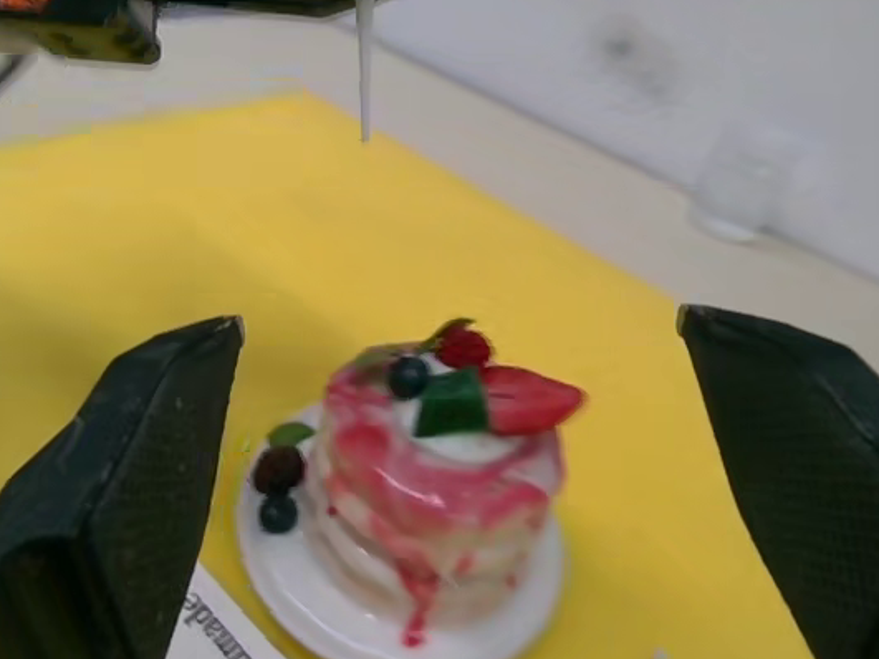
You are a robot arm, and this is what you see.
Would the small pink-and-white cake located at (436,457) make it through a 6 inches-wide passage? Yes or no? Answer: Yes
